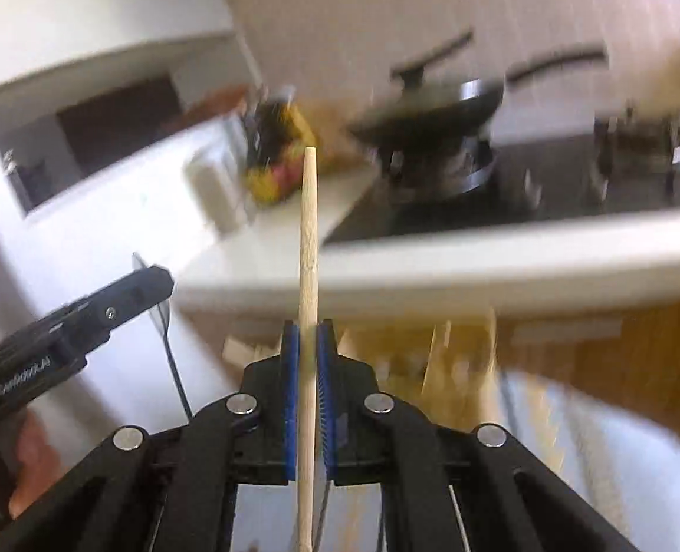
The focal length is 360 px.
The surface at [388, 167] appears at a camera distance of 27.1 in.
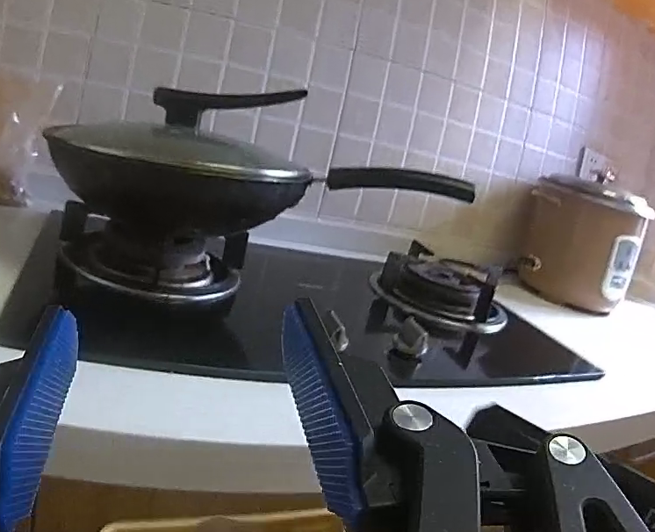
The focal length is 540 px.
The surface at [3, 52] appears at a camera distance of 27.3 in.
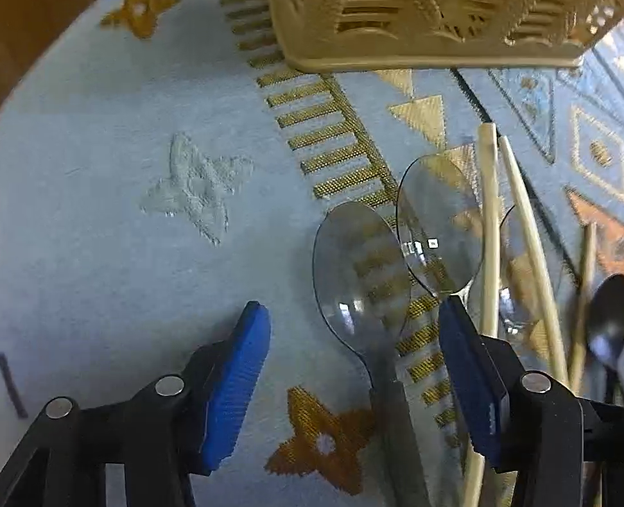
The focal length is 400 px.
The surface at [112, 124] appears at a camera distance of 5.6 in.
